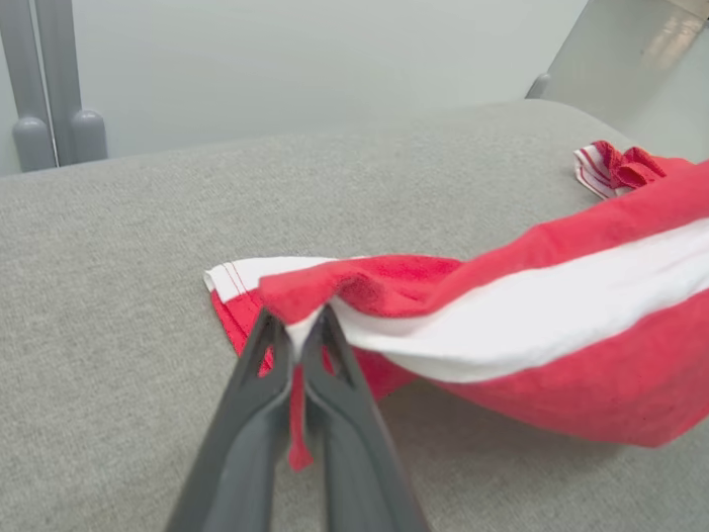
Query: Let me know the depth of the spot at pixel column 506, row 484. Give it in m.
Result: About 0.255m.
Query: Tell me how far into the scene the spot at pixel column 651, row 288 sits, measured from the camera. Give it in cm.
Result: Roughly 18.2cm.
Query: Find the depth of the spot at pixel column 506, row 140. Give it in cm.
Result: Estimated at 54.5cm.
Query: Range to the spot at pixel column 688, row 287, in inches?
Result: It's 7.4in away.
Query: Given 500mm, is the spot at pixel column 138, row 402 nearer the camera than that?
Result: yes
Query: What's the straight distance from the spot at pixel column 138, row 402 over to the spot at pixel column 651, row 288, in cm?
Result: About 21.3cm apart.
